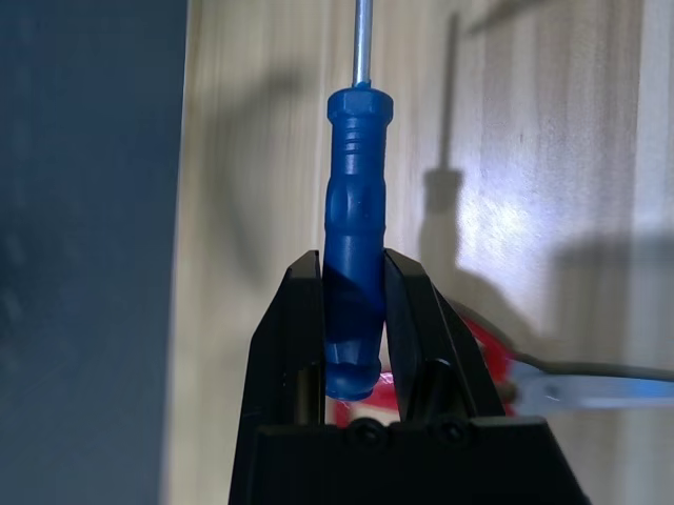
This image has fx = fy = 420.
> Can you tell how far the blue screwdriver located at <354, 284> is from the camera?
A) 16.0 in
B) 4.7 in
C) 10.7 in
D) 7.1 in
B)
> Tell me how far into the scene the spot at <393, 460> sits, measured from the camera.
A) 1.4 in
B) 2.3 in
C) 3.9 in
B)
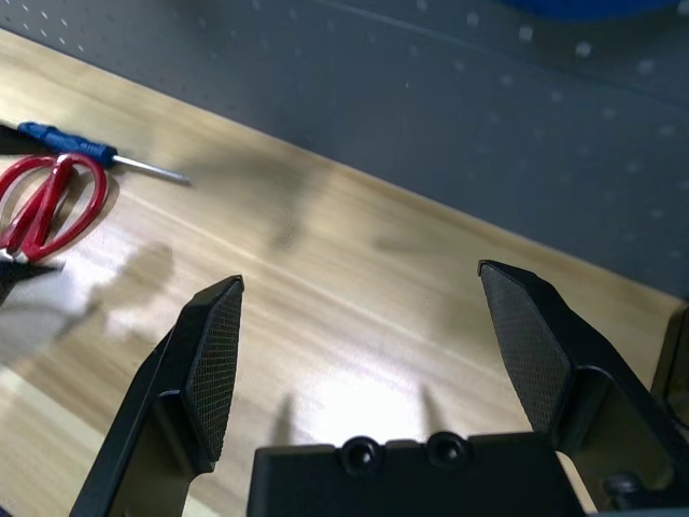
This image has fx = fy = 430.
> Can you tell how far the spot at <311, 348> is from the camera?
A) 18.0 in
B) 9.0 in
B)
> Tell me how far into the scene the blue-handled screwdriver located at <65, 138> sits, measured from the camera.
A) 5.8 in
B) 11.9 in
B)
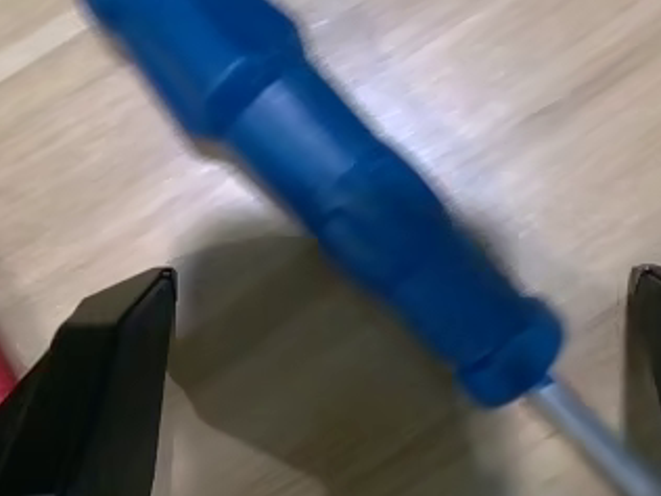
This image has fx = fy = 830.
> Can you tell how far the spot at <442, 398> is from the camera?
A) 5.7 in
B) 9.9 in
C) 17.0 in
A)
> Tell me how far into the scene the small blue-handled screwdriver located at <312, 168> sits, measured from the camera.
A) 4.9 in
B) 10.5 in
A)
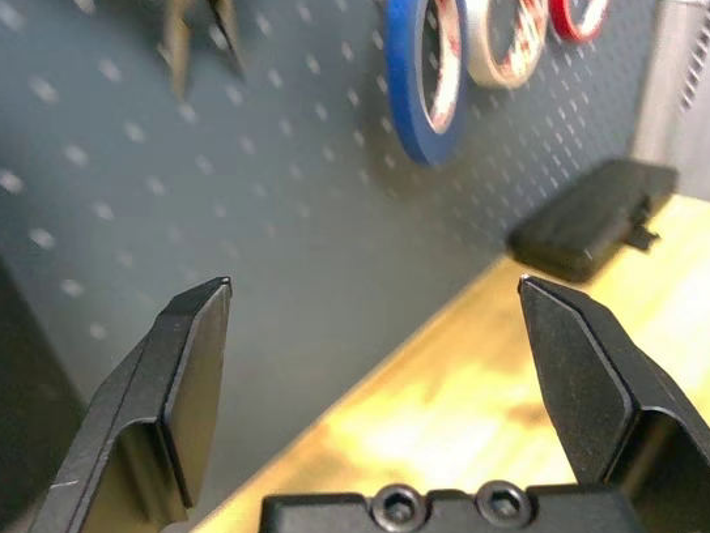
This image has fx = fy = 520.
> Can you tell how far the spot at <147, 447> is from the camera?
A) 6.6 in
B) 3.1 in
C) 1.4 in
B)
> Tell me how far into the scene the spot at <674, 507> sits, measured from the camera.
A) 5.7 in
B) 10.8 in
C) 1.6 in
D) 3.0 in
D)
